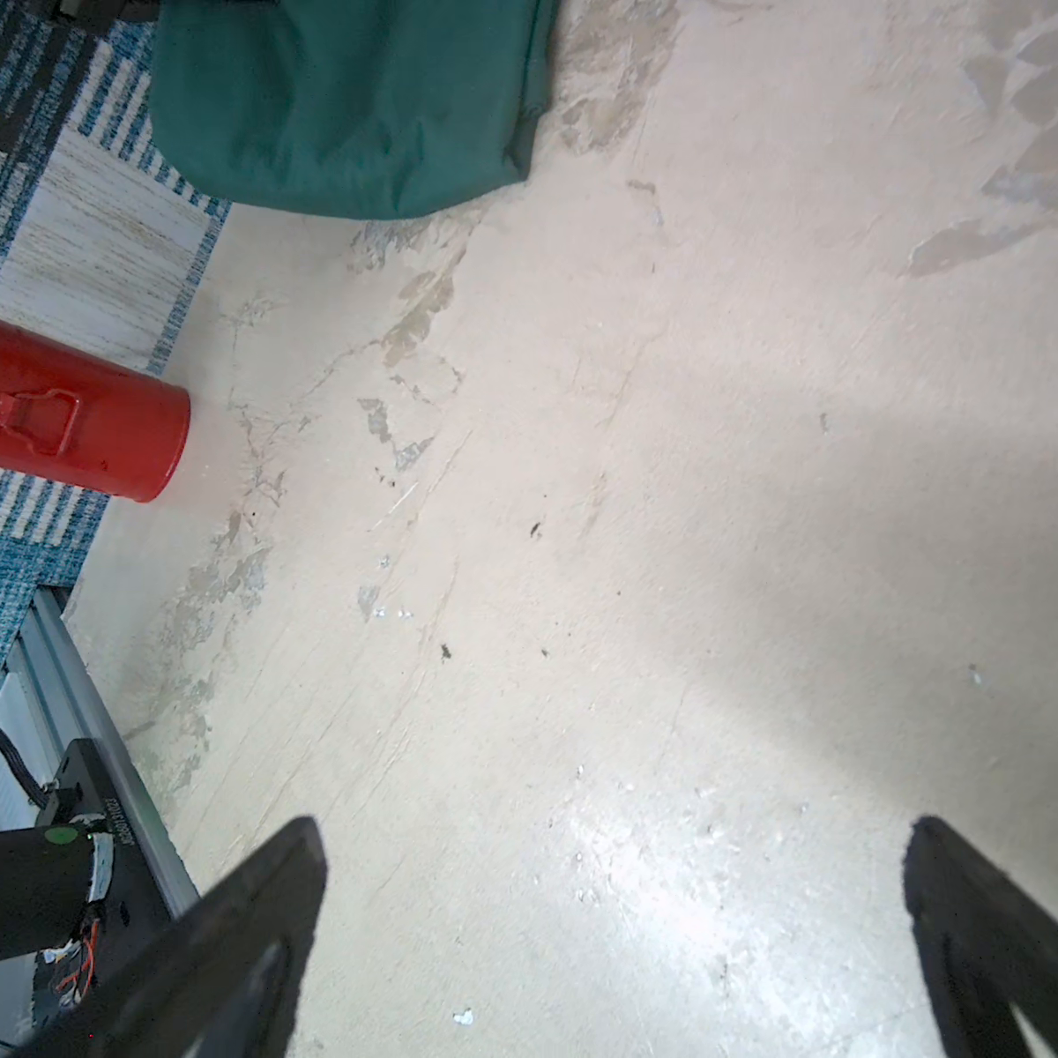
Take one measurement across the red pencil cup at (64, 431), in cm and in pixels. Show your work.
Real size ≈ 8.3 cm
Edge pixels: (48, 478), (92, 356)
Size in the image = √((92 - 48)² + (478 - 356)²) = 130 px
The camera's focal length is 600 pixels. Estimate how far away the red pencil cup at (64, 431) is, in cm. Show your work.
Distance from the camera = focal length × real size / size in the image = 600 × 8.3 / 130 = 38.3 cm
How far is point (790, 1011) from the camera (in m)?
0.161
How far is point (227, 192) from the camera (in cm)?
35.1
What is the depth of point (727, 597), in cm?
19.7
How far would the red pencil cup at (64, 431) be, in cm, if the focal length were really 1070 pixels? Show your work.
Distance from the camera = focal length × real size / size in the image = 1070 × 8.3 / 130 = 68.3 cm
